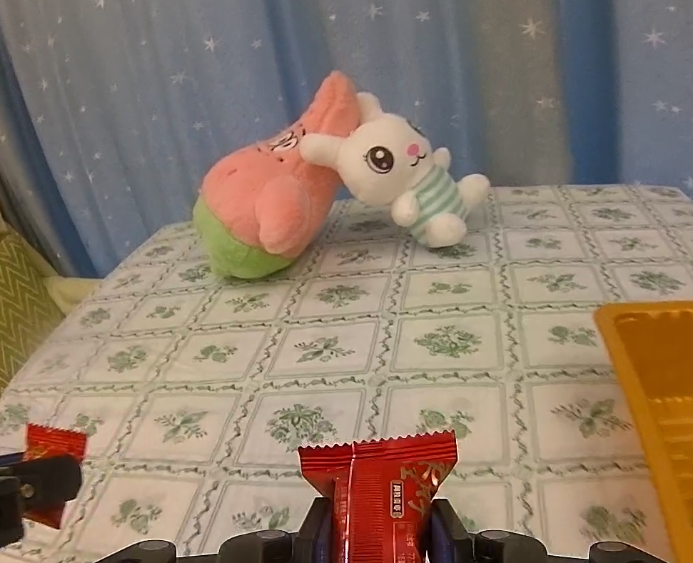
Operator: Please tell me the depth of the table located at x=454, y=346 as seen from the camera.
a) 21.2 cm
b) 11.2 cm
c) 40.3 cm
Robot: c) 40.3 cm
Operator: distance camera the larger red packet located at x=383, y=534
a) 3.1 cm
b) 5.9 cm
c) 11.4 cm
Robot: c) 11.4 cm
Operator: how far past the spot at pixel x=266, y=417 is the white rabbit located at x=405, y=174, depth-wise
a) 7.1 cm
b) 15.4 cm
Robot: b) 15.4 cm
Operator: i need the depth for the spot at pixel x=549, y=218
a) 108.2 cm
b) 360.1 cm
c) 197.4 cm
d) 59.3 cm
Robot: d) 59.3 cm
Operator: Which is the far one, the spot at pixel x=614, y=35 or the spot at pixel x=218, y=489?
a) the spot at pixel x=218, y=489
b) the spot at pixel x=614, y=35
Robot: b) the spot at pixel x=614, y=35
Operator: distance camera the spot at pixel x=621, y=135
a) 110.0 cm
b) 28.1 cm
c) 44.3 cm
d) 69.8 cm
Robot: d) 69.8 cm
